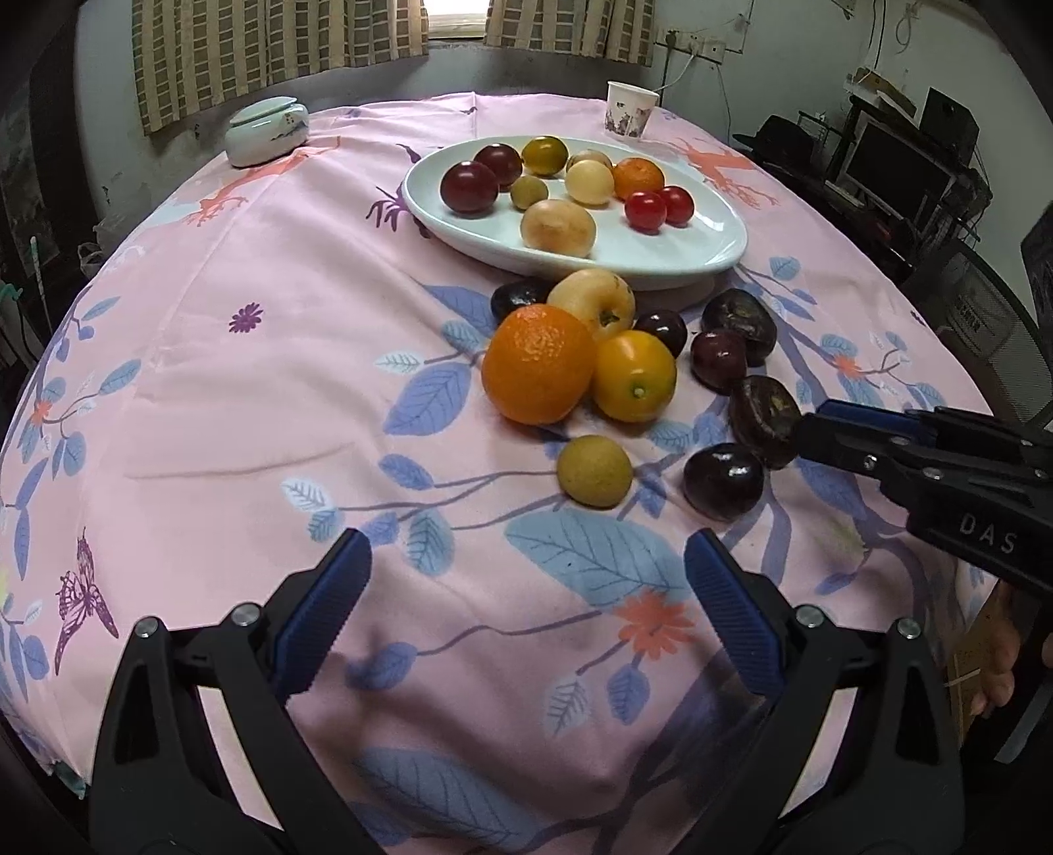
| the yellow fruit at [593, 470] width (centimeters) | 2.8 |
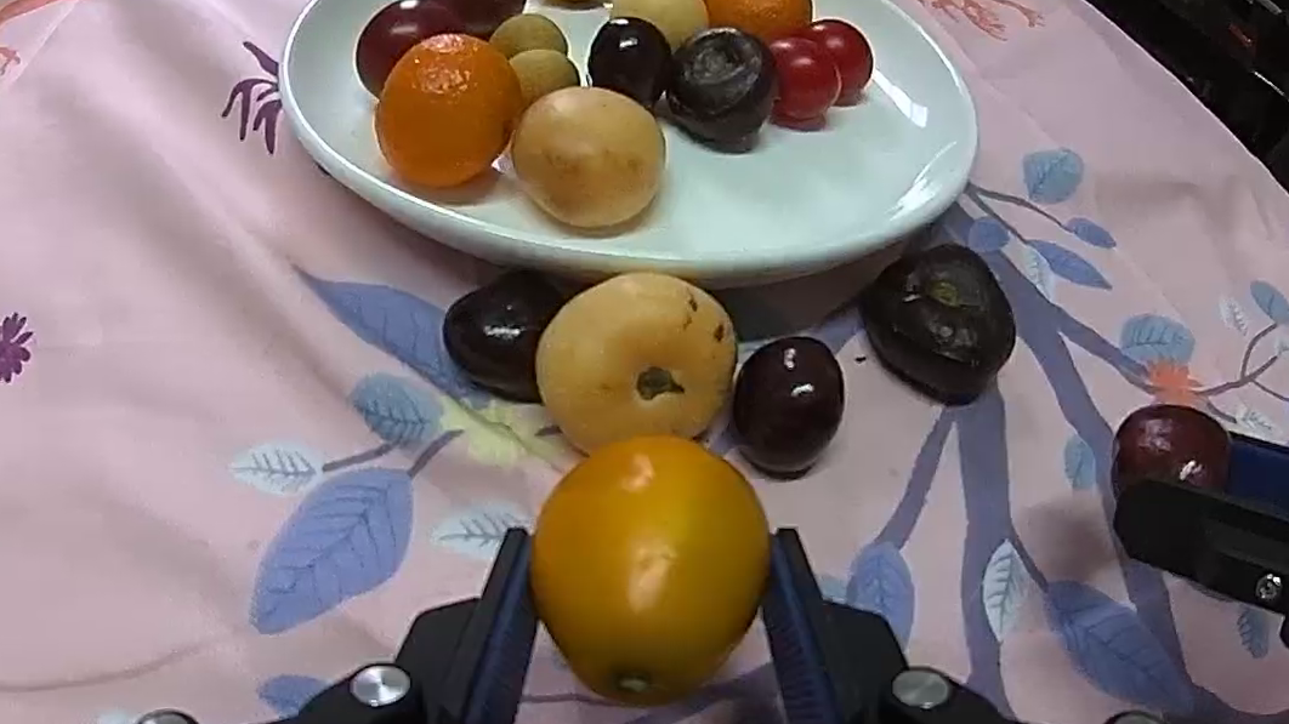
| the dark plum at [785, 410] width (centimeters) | 2.7 |
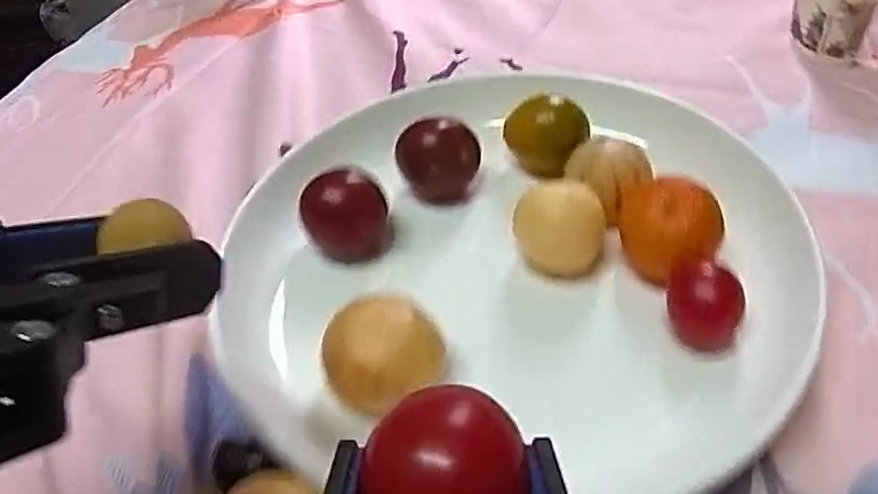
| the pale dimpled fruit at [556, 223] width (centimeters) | 3.9 |
